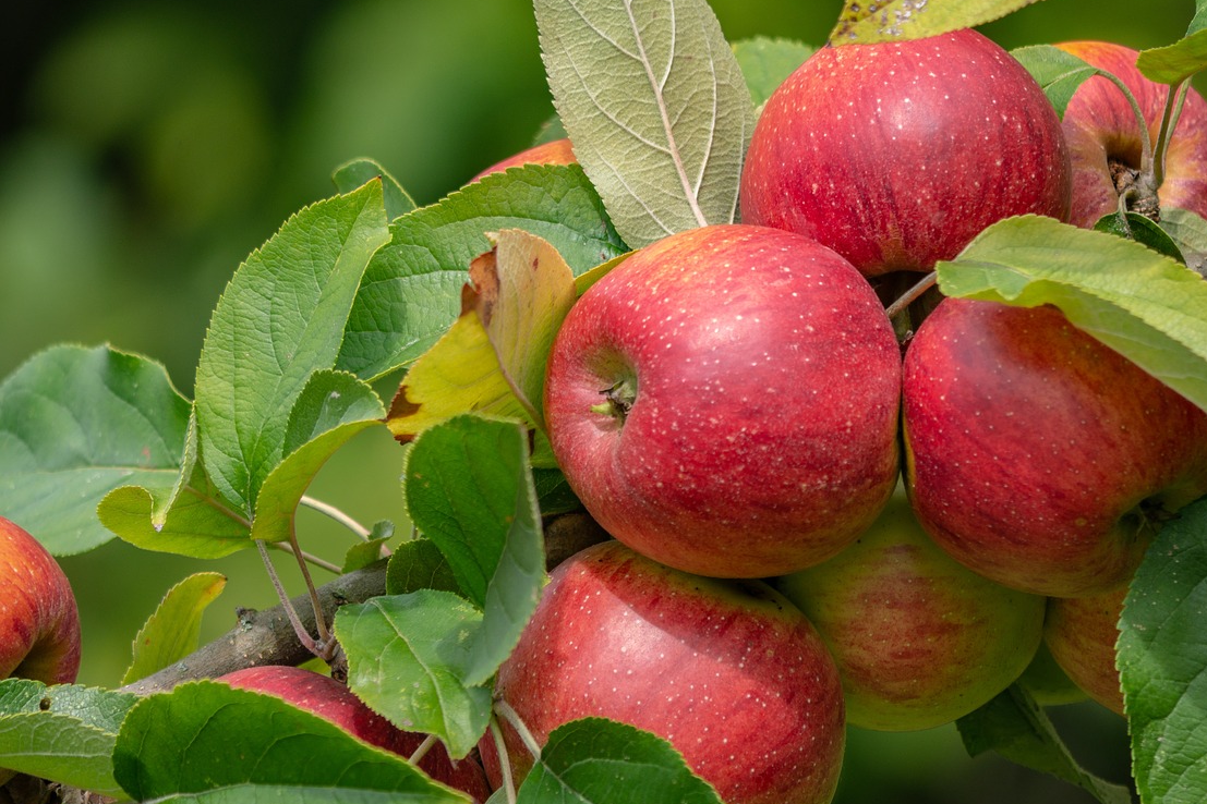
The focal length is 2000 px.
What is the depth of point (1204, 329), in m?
0.378
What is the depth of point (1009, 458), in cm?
41.2
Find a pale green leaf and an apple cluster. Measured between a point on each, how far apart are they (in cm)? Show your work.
Pale green leaf: at (1127, 314), depth: about 37.7 cm
Apple cluster: at (852, 428), depth: about 41.8 cm
Gap in the image plane: about 5.3 cm
Depth gap = 41.8 - 37.7 = 4.1 cm
Straight-line distance = sqrt(gap in the image plane^2 + depth gap^2) = sqrt(5.3^2 + 4.1^2) = 6.7 cm
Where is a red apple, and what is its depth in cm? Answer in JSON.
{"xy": [728, 401], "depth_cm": 41.1}
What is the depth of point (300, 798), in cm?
38.9
